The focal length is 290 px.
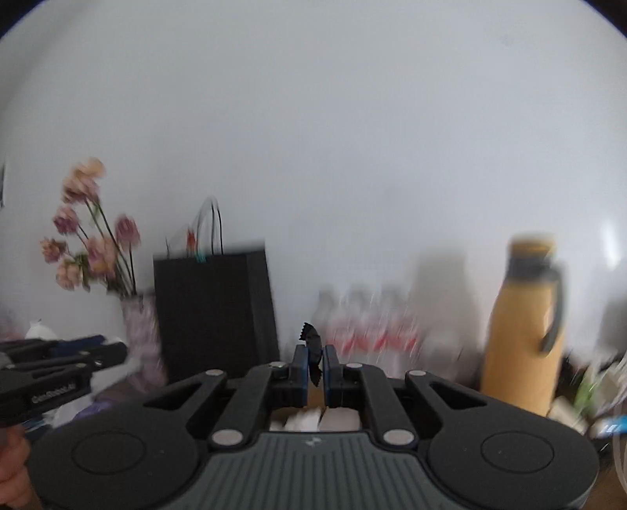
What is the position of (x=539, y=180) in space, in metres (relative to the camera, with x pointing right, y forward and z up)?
(0.505, 0.481, 0.228)

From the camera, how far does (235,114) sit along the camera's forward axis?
1.957 ft

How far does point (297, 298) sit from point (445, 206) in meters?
0.370

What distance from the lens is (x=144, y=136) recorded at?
25.78 inches

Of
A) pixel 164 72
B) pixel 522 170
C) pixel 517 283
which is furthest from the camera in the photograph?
pixel 164 72

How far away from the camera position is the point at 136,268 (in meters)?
0.716

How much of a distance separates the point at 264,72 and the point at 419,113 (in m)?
0.377

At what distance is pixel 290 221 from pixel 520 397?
0.553 m

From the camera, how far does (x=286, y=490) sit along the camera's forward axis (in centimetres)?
4.1

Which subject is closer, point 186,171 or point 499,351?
point 499,351

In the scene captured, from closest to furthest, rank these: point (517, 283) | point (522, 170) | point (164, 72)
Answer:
point (517, 283), point (522, 170), point (164, 72)

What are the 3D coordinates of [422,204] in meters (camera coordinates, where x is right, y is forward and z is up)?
(0.218, 0.551, 0.158)

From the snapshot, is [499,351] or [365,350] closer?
[499,351]

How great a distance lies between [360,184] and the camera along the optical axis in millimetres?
570

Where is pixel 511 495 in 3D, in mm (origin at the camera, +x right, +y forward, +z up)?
(35, 32, -38)

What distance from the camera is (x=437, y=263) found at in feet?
1.848

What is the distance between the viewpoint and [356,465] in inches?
1.89

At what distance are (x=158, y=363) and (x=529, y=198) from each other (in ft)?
3.138

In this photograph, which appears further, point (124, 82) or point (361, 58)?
point (124, 82)

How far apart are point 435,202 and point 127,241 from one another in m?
0.642

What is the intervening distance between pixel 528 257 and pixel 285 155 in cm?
51.0

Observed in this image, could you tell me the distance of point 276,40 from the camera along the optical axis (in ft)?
1.786

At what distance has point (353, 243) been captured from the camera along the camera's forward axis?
59.2 cm
